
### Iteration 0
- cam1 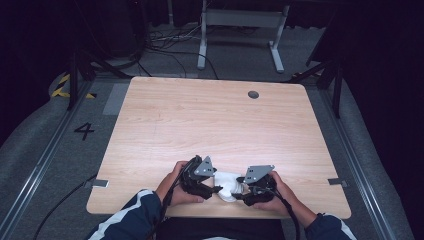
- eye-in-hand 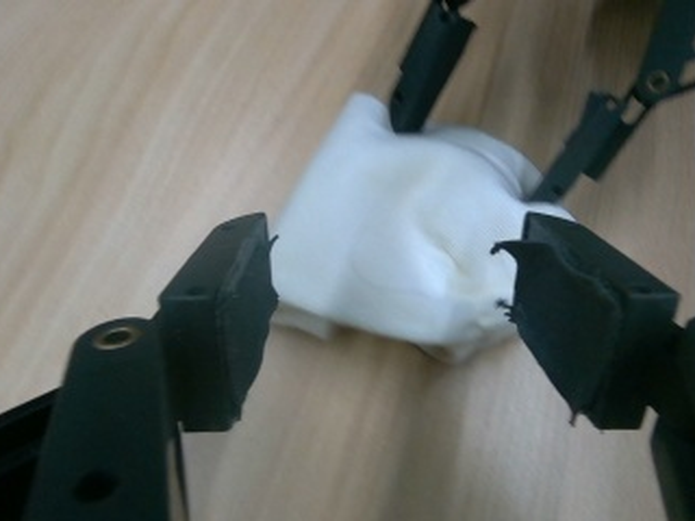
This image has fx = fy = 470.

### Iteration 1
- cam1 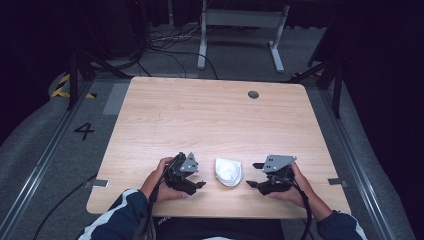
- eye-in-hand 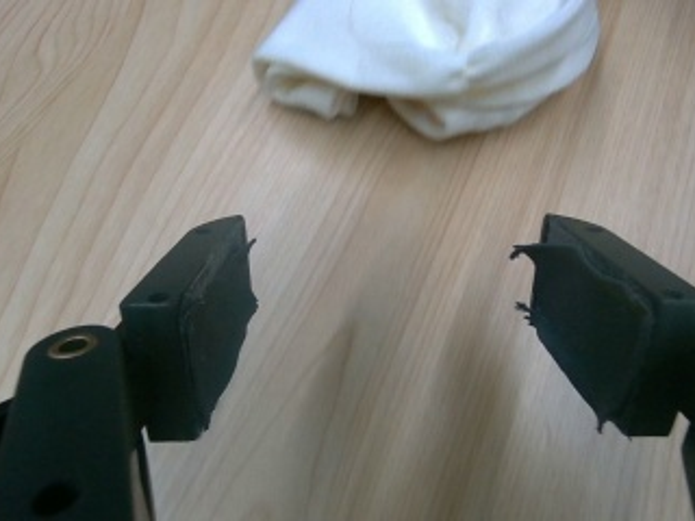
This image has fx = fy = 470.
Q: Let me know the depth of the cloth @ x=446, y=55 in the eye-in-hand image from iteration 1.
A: Around 12.4 centimeters.
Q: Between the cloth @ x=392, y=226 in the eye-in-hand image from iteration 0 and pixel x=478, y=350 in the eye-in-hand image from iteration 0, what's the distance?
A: Around 4.7 centimeters.
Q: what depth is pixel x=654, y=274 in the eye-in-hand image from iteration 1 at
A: Around 7.4 centimeters.
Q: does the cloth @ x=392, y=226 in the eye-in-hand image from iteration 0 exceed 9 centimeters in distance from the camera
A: Yes.
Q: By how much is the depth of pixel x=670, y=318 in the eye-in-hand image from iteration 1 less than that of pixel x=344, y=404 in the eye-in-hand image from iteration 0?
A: 7.3 centimeters.
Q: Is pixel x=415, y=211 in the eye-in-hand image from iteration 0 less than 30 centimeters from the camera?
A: Yes.
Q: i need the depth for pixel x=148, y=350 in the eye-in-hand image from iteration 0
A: Around 6.9 centimeters.
